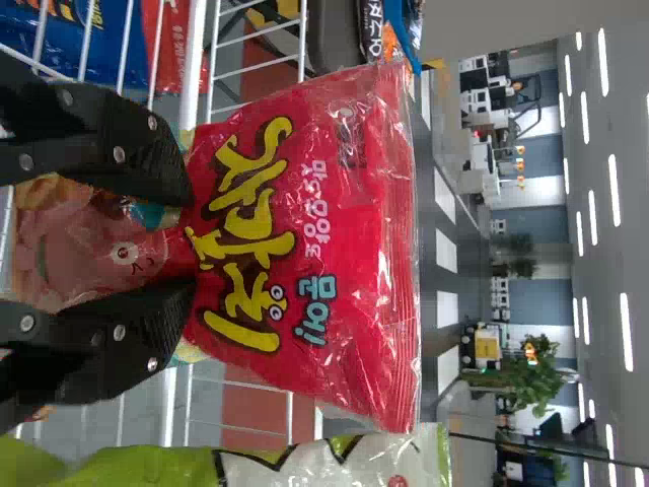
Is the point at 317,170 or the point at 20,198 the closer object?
the point at 317,170

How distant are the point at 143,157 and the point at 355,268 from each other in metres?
0.08

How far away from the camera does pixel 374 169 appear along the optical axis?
0.442ft

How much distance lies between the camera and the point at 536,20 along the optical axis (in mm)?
1783

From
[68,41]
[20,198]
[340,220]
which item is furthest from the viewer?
[68,41]

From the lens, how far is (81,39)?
27.5 cm

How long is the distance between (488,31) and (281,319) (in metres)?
2.20

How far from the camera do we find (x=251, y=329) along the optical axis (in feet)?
0.46

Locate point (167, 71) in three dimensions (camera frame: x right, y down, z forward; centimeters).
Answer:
(-12.4, -13.1, 30.6)

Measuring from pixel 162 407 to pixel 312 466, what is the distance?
129 millimetres

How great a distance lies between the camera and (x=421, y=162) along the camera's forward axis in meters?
5.04

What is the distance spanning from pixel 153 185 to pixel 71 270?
0.05 meters

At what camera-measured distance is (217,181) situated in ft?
0.49

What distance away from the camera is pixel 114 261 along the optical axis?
5.83 inches

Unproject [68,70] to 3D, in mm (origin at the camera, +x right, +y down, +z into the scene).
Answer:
(-184, -121, 279)

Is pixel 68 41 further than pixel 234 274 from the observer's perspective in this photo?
Yes

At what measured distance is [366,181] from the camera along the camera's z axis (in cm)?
13.3

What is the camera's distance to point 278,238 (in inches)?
5.29

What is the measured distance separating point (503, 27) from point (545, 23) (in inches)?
6.84

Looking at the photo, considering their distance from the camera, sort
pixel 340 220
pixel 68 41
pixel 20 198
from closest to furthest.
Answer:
pixel 340 220, pixel 20 198, pixel 68 41

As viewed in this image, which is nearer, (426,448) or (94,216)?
(94,216)

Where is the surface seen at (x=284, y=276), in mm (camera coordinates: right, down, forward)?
(-15, 12, 134)

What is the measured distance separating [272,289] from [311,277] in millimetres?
15
